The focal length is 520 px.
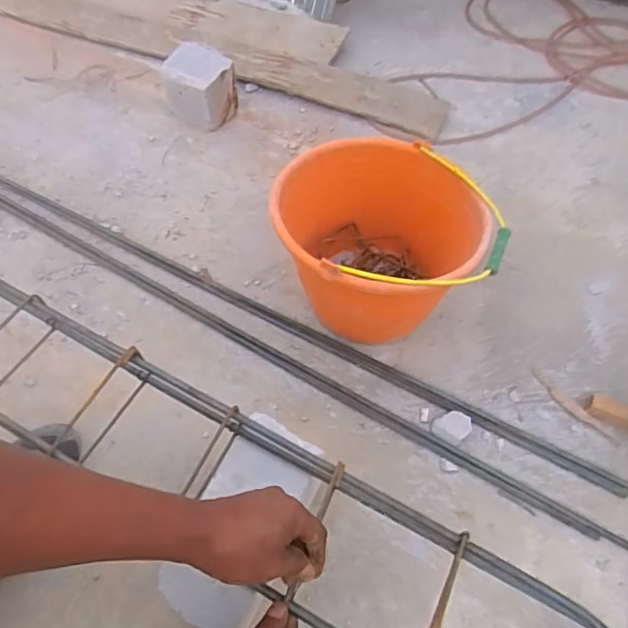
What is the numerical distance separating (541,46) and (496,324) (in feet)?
3.035

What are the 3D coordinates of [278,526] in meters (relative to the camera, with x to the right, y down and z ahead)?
(-0.028, 0.168, 0.409)

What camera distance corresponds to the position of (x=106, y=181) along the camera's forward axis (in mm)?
1129

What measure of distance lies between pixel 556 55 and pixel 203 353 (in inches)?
47.82

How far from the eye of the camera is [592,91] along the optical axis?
1.283 meters

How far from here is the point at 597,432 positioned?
0.783 metres

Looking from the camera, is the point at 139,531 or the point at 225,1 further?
the point at 225,1

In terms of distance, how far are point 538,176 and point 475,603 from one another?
0.846 meters

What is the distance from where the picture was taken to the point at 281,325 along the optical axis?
35.48 inches

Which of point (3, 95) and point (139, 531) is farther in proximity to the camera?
point (3, 95)

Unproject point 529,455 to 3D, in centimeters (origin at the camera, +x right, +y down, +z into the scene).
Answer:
(32.1, 21.1, 76.6)

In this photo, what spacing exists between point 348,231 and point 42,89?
1010 millimetres

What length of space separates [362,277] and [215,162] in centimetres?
65.2

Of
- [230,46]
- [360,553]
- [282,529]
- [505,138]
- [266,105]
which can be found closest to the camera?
[282,529]

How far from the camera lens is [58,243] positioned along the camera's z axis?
1041 mm

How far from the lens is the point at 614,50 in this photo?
53.17 inches

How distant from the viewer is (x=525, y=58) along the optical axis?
53.97 inches

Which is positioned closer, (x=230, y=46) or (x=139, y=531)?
(x=139, y=531)

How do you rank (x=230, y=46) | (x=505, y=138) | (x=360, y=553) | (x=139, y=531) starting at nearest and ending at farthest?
(x=139, y=531), (x=360, y=553), (x=505, y=138), (x=230, y=46)

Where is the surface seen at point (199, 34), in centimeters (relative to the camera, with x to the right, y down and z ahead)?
(-32.6, -79.8, 148.7)

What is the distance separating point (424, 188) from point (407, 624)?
2.085 ft

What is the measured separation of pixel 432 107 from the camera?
3.942 ft

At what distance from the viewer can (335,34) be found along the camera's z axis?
4.345 feet
